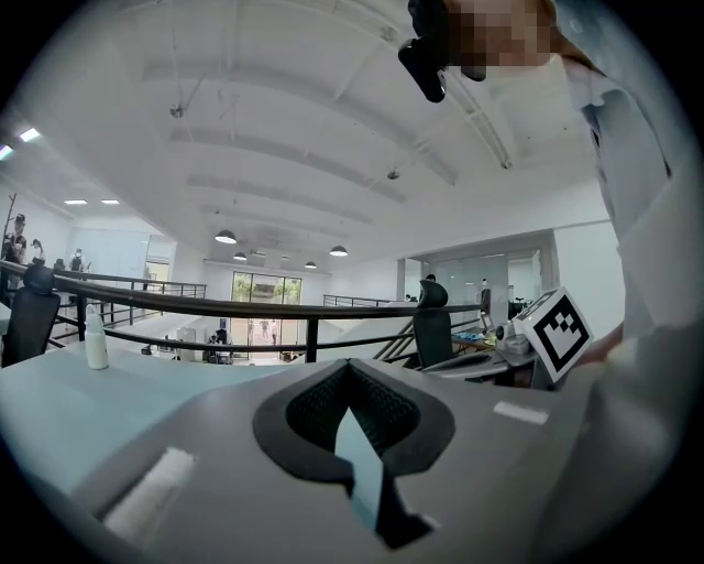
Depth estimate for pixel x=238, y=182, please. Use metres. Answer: 3.40
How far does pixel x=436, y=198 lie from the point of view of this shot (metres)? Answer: 3.70
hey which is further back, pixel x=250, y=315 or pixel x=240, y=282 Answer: pixel x=240, y=282
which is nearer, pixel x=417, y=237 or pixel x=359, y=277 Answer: pixel x=417, y=237
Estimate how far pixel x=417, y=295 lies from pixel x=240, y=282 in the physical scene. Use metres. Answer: 6.45
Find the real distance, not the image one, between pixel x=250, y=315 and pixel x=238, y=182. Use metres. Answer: 4.38
